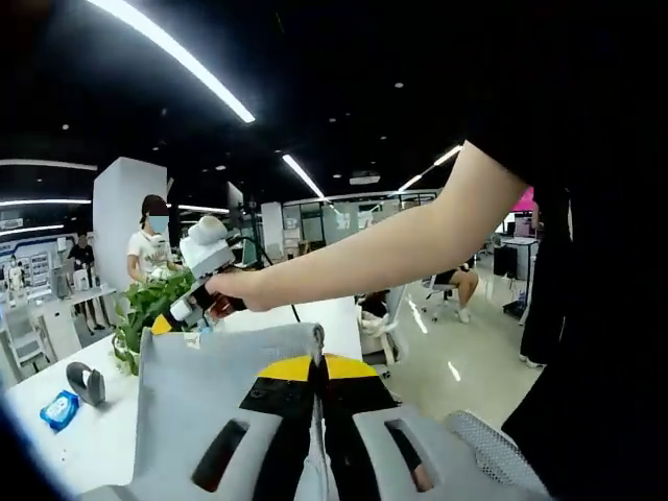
Q1. What's the distance from my viewpoint to the spot at [473, 233]? [inches]
A1. 7.8 in

Q2. What's the distance from my viewpoint to the spot at [318, 299]? [inches]
A2. 10.4 in

Q3. What's the distance from my viewpoint to the spot at [288, 216]? [inches]
A3. 208.7 in

Q4. What's the distance from my viewpoint to the spot at [272, 99]? [inches]
A4. 88.8 in

Q5. What's the distance from my viewpoint to the spot at [149, 183]? [inches]
A5. 100.9 in

